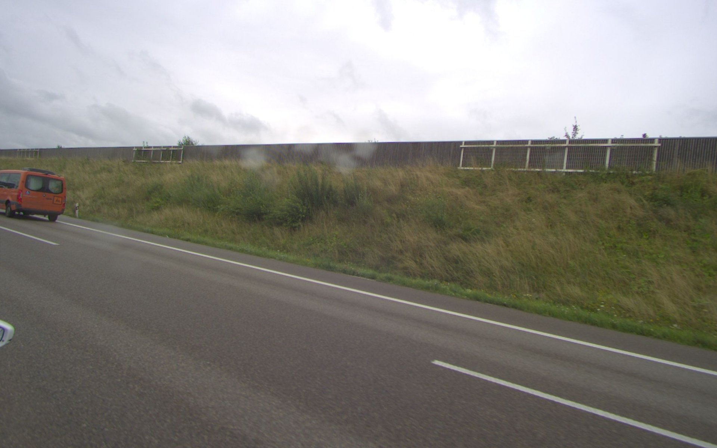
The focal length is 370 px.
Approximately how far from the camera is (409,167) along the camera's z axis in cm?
2530

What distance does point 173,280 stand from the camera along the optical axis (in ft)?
25.8

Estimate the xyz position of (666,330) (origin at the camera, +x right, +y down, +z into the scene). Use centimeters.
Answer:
(790, 241, 951)

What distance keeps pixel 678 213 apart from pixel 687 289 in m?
4.96

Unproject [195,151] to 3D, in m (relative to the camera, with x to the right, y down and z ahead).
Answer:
(-18.03, -8.79, 40.47)

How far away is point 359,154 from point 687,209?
20.0 metres

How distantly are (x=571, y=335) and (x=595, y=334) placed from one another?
1007mm

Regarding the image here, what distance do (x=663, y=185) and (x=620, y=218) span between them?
242 centimetres

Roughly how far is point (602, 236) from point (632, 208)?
75.7 inches

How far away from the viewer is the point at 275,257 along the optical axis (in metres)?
17.2

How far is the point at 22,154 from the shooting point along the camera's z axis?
2682 inches

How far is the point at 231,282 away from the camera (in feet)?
28.9

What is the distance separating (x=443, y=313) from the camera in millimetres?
8416

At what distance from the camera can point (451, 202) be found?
20.6 meters

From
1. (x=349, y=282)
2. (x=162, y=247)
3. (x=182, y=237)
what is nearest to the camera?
(x=349, y=282)

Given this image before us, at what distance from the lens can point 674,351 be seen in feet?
25.3

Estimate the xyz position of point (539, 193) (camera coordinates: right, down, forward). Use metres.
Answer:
(9.19, -1.99, 18.93)

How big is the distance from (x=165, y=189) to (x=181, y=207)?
3.58 meters

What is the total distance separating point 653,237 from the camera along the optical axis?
15.2 m

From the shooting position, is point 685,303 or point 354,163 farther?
point 354,163

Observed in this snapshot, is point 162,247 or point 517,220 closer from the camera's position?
point 162,247

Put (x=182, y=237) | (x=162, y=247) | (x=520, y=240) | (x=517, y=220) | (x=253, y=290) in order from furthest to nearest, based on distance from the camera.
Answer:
(x=182, y=237) → (x=517, y=220) → (x=520, y=240) → (x=162, y=247) → (x=253, y=290)

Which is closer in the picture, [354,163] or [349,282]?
[349,282]
